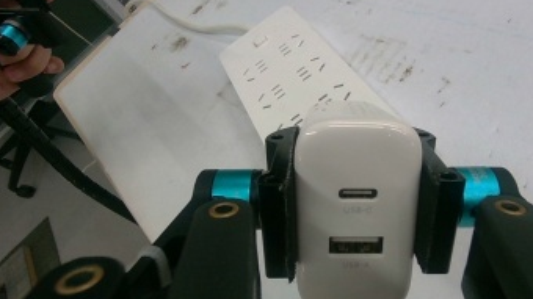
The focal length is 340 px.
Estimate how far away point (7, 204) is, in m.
1.827
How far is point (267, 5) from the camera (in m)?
0.403
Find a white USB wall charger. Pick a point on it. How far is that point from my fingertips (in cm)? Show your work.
Where the fingertips would meet: pixel (346, 193), depth ~ 11.2 cm
White USB wall charger: pixel (356, 213), depth ~ 8.9 cm
Ahead = object depth - fingertip depth = 8.9 - 11.2 = -2.3 cm
Right of the fingertips ~ 0.1 cm
Down from the fingertips ~ 0.4 cm
Total distance = sqrt(ahead**2 + right**2 + down**2) = sqrt((-2.3)**2 + 0.1**2 + 0.4**2) = 2.3 cm
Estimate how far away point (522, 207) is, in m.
0.075
